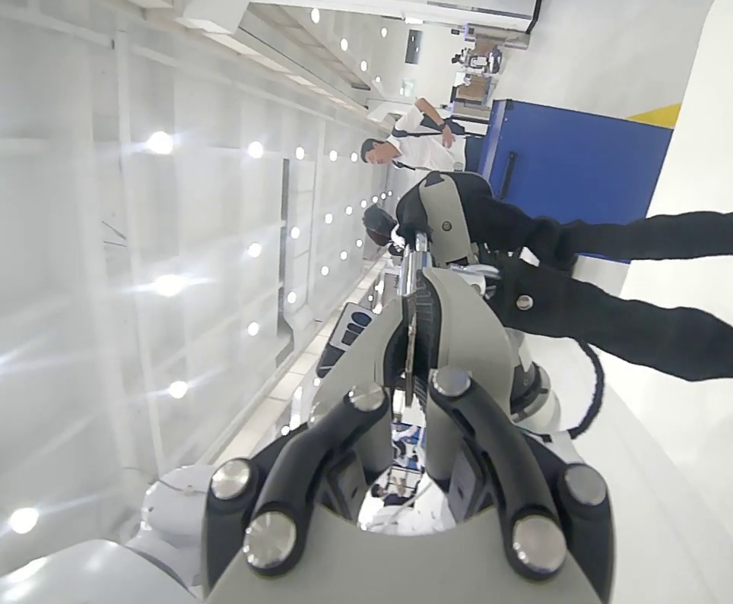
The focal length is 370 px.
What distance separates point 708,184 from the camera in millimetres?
409

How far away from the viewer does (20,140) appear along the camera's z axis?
251.3 cm

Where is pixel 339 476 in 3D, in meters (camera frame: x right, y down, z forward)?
(-0.006, 0.038, 0.081)

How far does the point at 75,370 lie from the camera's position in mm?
3138

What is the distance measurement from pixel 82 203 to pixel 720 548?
12.855ft

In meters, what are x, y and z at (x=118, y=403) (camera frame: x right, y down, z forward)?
(-2.370, 0.968, 3.548)

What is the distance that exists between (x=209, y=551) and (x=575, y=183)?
1178 millimetres

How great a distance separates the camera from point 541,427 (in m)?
0.238

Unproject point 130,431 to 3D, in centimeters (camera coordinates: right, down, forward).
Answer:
(-235.3, 129.6, 369.0)

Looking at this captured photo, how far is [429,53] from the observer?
563.2 cm

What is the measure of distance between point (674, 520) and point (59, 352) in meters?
3.888

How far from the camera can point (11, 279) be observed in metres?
2.626

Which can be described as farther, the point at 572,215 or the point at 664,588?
the point at 572,215

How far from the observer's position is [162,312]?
12.759ft

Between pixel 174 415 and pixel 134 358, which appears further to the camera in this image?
pixel 174 415

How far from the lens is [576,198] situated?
3.284 feet

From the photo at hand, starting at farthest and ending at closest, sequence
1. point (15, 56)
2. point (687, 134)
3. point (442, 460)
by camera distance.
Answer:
point (15, 56) > point (687, 134) > point (442, 460)

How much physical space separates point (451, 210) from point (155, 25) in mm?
4350

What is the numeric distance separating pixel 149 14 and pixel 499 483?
446.6 centimetres

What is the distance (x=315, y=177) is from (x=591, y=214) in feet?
17.272

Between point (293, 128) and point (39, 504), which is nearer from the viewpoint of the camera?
point (39, 504)

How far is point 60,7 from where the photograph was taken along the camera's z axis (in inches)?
98.83

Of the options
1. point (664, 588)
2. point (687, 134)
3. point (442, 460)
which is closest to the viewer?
point (442, 460)
